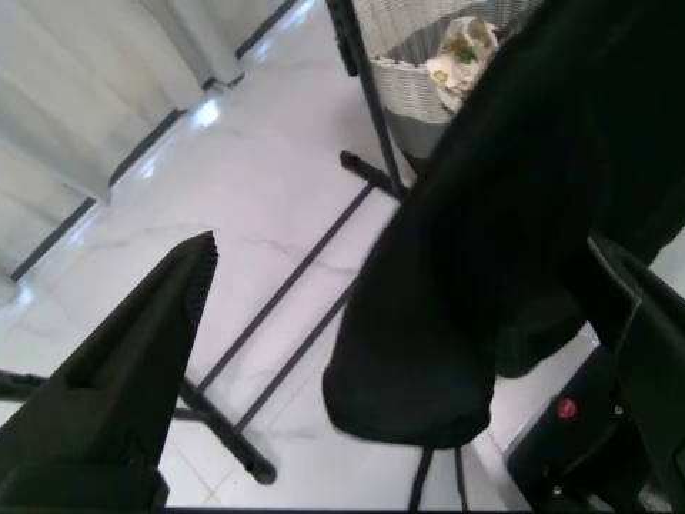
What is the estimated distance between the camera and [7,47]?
1.113m

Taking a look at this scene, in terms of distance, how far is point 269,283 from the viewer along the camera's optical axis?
118.9 cm

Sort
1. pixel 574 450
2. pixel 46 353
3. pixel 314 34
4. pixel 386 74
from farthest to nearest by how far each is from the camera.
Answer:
1. pixel 314 34
2. pixel 46 353
3. pixel 386 74
4. pixel 574 450

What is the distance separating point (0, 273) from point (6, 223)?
14.6cm

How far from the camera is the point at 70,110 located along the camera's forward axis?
1.287m

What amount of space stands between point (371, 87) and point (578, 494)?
29.66 inches

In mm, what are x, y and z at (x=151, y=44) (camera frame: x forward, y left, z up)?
(1283, 527, 587)

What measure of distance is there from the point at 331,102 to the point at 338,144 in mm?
162

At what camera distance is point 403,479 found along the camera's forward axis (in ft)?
3.069

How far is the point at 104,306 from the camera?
128.5 cm

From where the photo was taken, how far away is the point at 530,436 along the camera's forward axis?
2.290 feet

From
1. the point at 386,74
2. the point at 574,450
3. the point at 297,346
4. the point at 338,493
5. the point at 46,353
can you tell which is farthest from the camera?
the point at 46,353

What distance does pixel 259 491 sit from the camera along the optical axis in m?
0.990

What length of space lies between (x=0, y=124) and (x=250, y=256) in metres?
0.696

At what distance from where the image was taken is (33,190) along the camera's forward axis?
4.318ft

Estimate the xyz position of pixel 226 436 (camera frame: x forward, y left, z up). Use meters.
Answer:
(1.031, 0.259, -0.401)

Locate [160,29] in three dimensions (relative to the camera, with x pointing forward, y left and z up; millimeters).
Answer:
(1253, 492, 617)

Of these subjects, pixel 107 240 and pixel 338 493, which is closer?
pixel 338 493

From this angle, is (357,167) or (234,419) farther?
(357,167)

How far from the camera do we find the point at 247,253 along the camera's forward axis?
1.241 metres

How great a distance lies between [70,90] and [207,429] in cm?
97.4

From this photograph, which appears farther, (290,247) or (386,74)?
(290,247)

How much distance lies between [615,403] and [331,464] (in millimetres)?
572
